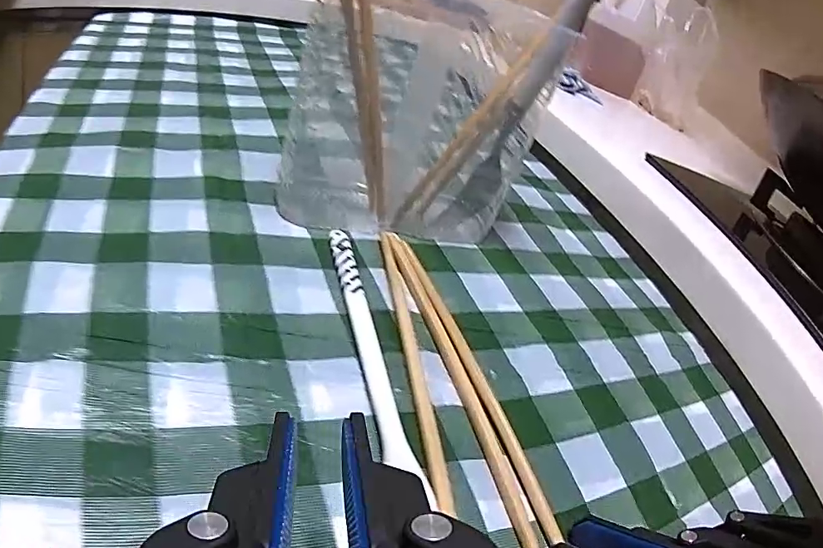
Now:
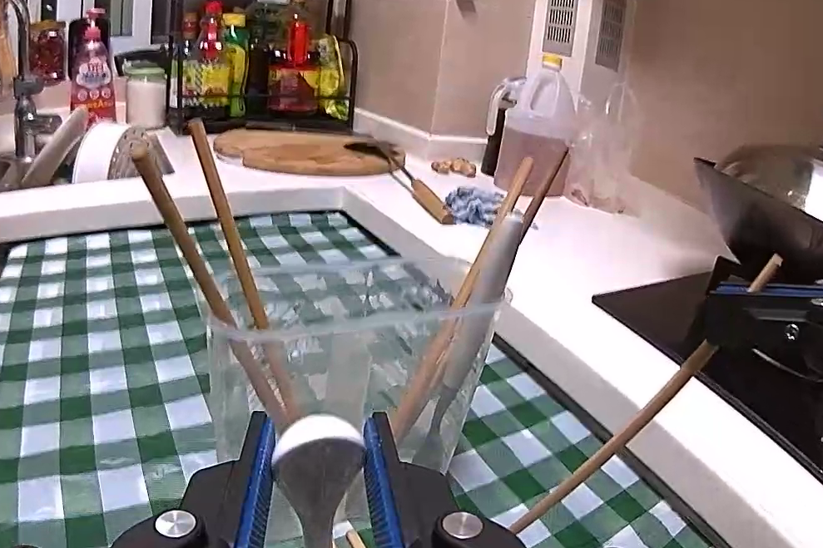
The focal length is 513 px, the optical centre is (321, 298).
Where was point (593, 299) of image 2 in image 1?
[647, 157]
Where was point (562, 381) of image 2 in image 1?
[608, 201]
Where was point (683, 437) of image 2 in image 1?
[721, 269]
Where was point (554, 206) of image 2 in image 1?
[621, 103]
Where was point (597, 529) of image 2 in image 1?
[630, 323]
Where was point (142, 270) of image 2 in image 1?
[224, 43]
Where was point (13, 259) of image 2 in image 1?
[97, 21]
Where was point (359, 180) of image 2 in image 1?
[441, 25]
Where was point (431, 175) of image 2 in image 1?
hidden
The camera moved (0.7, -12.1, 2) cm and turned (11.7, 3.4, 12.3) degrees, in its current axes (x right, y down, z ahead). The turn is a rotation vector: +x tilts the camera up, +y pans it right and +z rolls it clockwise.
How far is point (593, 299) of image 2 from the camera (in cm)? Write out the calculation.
Same point in image 1: (647, 157)
Lens distortion: too large to triangulate
Estimated depth ≈ 46.7 cm
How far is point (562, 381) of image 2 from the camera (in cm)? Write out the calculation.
Same point in image 1: (608, 201)
Lens distortion: too large to triangulate
Estimated depth ≈ 39.6 cm
